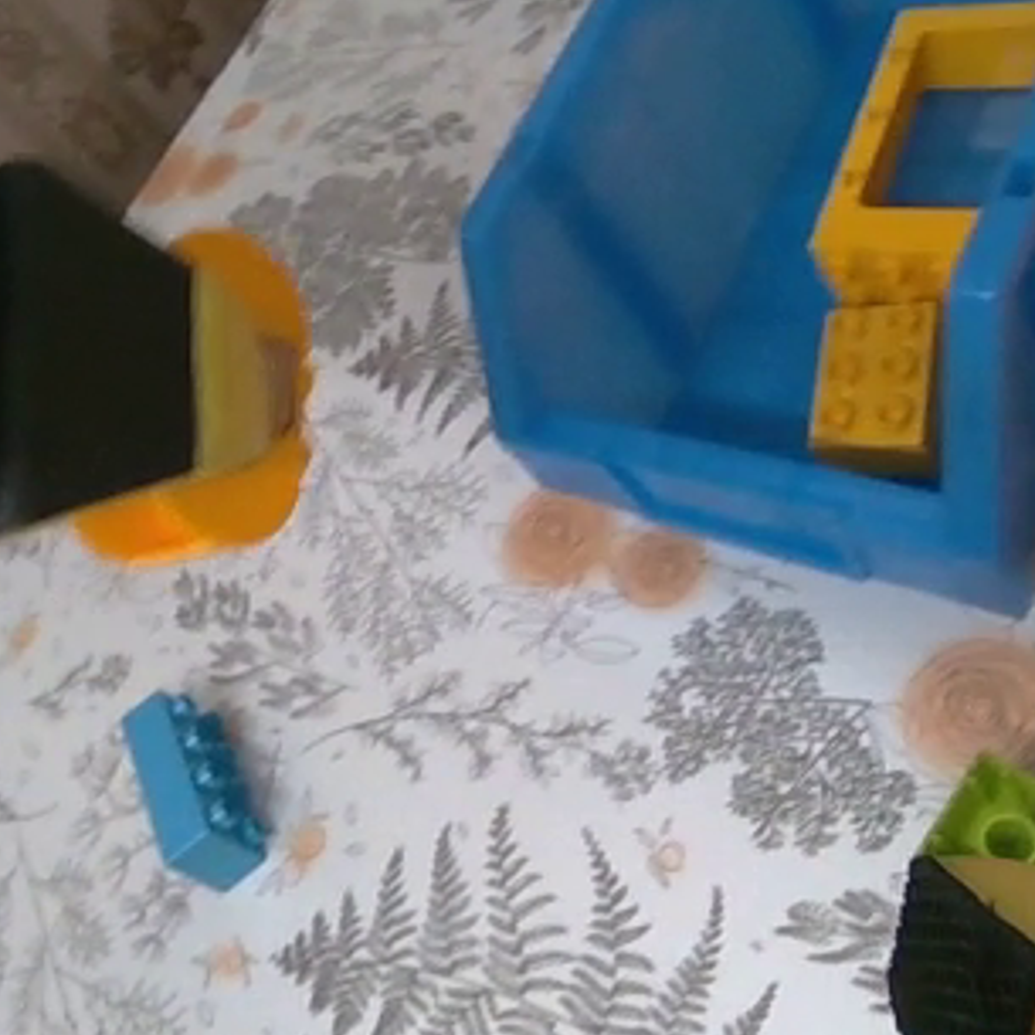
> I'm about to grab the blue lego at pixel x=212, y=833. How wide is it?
about 1.3 inches
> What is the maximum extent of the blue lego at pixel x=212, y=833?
about 2.7 inches
